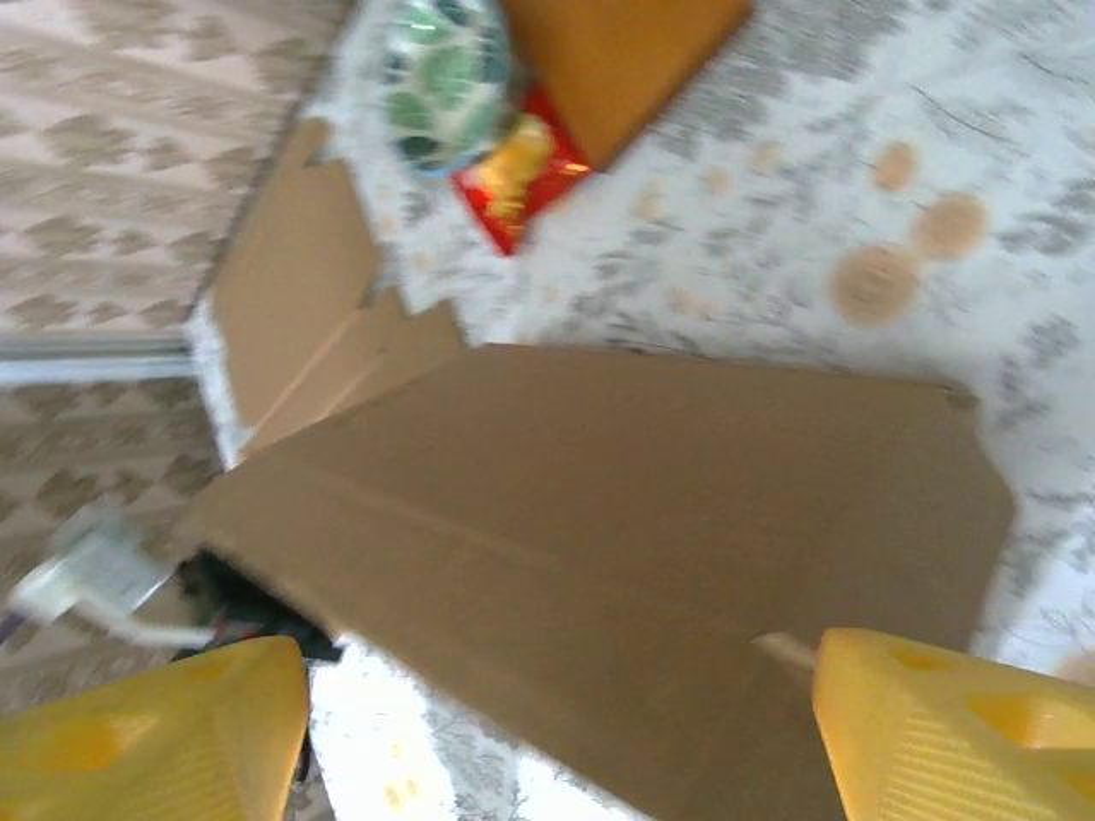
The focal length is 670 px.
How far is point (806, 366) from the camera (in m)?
0.349
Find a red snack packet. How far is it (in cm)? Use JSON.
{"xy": [538, 163], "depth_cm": 43.0}
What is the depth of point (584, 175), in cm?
42.1
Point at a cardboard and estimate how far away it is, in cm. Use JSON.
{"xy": [572, 534], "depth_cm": 21.2}
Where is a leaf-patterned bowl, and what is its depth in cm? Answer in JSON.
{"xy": [450, 72], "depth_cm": 48.0}
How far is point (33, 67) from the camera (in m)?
0.529
